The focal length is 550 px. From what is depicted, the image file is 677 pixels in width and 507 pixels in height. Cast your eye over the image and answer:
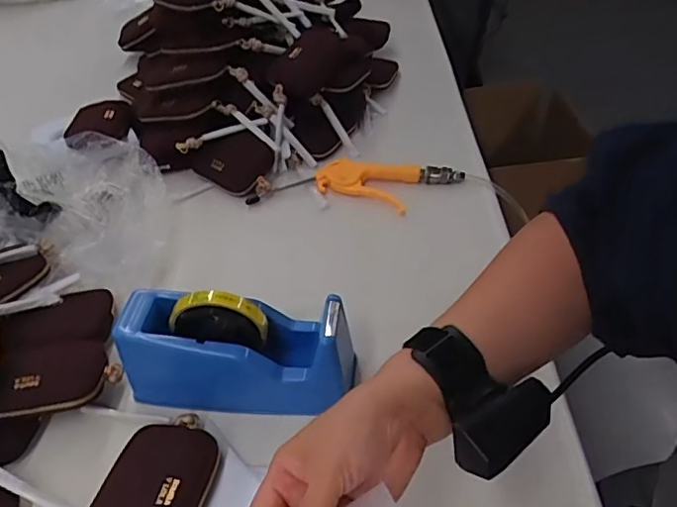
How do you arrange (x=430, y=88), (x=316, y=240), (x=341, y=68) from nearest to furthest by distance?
(x=316, y=240) < (x=341, y=68) < (x=430, y=88)

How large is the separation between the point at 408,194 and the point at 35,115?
1.307 metres

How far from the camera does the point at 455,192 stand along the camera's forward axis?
72.4 centimetres

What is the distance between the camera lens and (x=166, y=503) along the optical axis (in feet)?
1.368

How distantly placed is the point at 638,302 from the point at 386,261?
355 mm

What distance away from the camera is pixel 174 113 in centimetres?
78.7

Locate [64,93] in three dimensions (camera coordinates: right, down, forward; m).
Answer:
(-0.745, -0.435, 1.506)

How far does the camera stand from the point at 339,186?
733 millimetres

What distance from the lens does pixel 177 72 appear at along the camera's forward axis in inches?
31.28

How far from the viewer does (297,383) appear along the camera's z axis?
1.574 ft

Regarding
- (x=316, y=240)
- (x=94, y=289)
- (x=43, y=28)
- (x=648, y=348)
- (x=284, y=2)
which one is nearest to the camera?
(x=648, y=348)

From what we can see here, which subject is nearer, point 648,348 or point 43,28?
point 648,348

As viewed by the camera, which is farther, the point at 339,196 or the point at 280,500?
the point at 339,196

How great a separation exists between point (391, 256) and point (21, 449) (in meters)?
0.435

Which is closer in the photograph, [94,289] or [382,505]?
[382,505]

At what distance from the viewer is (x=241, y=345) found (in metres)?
0.469

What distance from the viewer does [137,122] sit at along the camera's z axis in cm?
81.9

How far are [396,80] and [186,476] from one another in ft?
2.639

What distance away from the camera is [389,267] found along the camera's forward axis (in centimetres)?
68.9

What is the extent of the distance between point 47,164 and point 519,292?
2.219 ft

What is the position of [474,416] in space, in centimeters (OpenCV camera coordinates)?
(8.4, 10.0, 34.0)

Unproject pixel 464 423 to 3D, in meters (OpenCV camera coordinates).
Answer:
(0.077, 0.103, 0.336)

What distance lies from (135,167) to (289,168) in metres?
0.239
